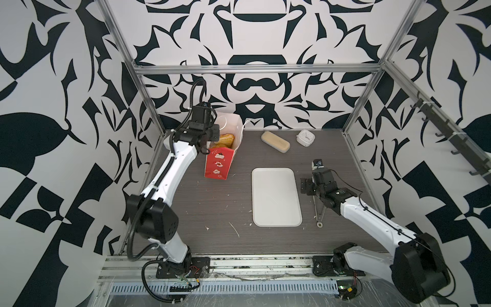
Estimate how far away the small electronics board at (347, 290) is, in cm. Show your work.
Opposite edges: (337, 290), (357, 290)
True size ≈ 6.9 cm
Size in the image = 357 - 337 = 20 px
Focal length ≈ 190 px
Distance from the camera = focal length × true size / size in the image = 190 × 6.9 / 20 = 65.5 cm
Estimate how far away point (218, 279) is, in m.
0.724
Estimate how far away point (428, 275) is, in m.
0.417
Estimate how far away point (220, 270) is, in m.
0.746
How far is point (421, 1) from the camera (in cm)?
73.8
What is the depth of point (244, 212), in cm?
90.0
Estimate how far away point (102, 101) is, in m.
0.763
